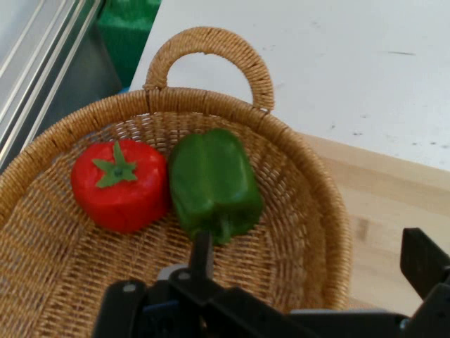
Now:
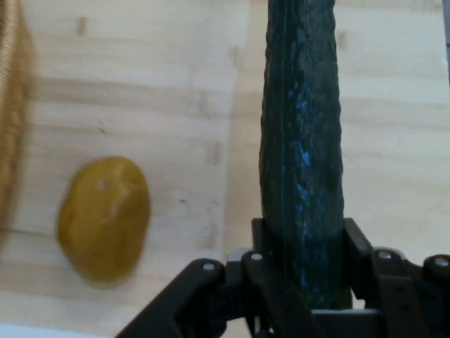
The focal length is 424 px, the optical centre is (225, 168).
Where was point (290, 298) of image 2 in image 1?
on the gripper
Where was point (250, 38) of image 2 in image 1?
out of view
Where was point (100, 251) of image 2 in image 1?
out of view
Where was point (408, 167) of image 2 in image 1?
out of view
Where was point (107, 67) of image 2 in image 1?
[395, 292]
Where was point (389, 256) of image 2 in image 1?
on the gripper
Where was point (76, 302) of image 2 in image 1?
out of view
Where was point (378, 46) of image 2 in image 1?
out of view
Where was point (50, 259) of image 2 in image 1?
out of view
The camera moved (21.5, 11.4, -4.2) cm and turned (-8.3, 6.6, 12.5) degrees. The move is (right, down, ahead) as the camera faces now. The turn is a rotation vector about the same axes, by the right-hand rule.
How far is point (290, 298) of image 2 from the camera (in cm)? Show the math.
Match in image 1: it moves with the camera, so can't triangulate
Estimated depth ≈ 10.7 cm
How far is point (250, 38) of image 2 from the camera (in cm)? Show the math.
Match in image 1: out of view, so can't triangulate
Estimated depth ≈ 39.8 cm
